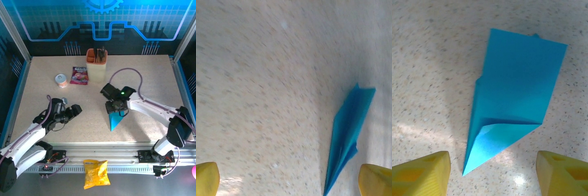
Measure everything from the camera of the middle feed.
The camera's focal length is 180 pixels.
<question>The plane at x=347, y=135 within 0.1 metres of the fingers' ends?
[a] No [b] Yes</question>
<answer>[a]</answer>
